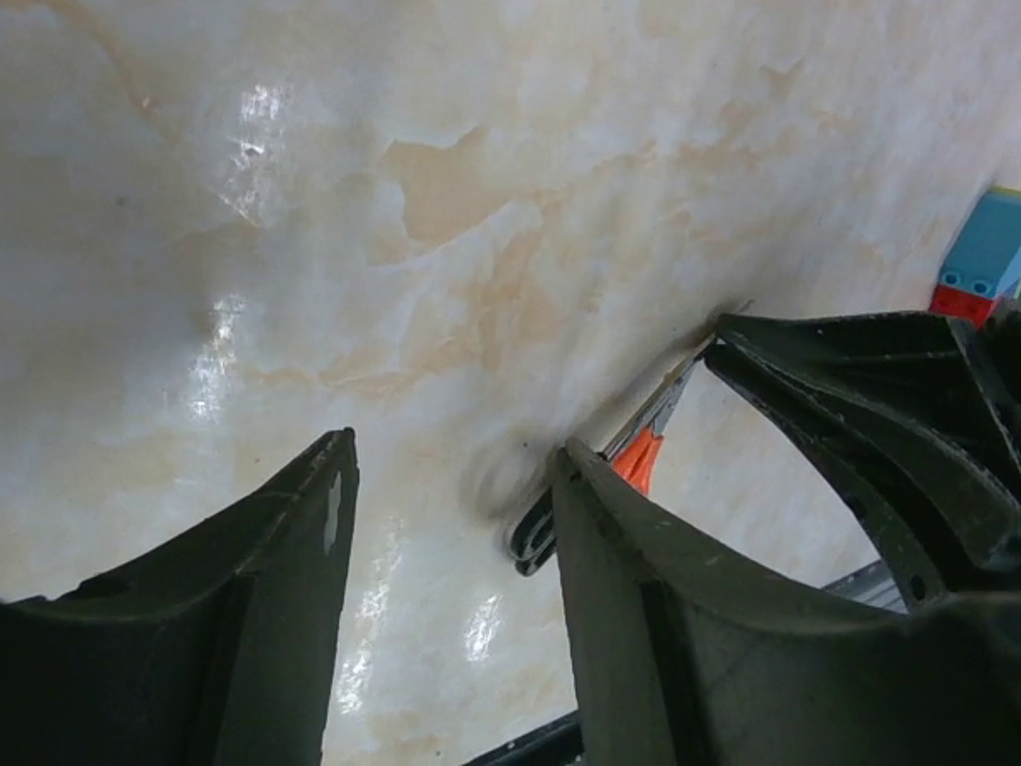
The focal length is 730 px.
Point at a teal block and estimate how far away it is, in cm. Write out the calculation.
Location: (986, 260)
Opposite edges: (974, 294), (1012, 193)
Size in the image = √((1012 - 974)² + (294 - 193)²) = 108 px
Real size ≈ 6.3 cm
Depth = focal length × real size / size in the image = 730 × 6.3 / 108 = 42.6 cm
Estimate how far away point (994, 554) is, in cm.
20.6
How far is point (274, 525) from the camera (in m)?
0.10
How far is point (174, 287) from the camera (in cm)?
15.1
